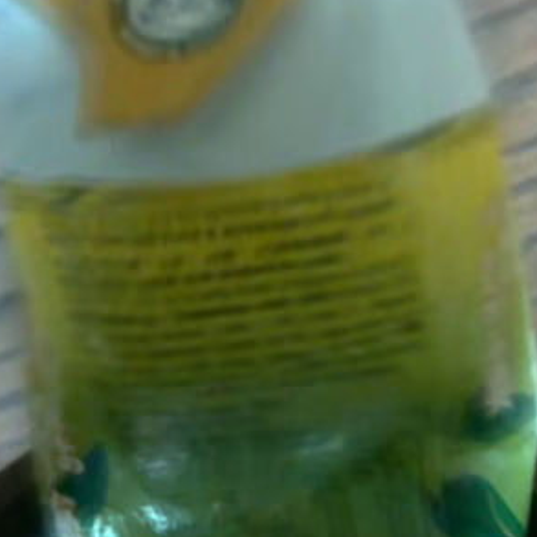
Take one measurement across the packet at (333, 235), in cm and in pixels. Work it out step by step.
Real size ≈ 8.8 cm
Opposite edges: (25, 287), (508, 207)
Size in the image = √((508 - 25)² + (287 - 207)²) = 490 px
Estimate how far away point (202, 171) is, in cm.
9.3
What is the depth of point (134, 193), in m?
0.09
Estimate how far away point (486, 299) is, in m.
0.11
